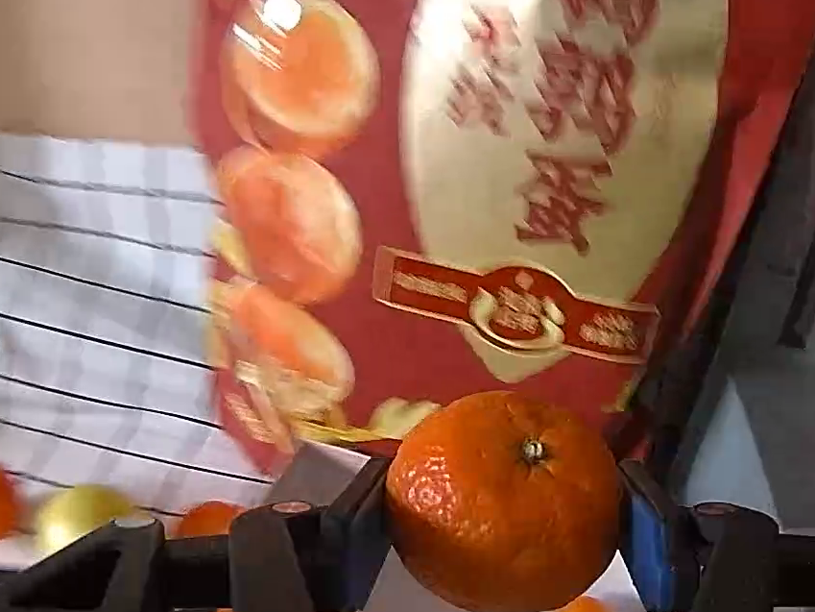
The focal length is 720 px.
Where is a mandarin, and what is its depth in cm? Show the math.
Location: (501, 488)
Edges: (386, 503), (619, 503)
Size in pixels = 619 - 386 = 233 px
Actual size ~ 3.9 cm
Depth = focal length * actual size / size in pixels = 720 * 3.9 / 233 = 12.1 cm
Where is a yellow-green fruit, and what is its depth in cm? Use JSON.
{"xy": [74, 509], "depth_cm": 28.2}
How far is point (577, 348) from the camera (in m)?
0.300
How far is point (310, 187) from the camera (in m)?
0.297
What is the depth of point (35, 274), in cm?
40.0
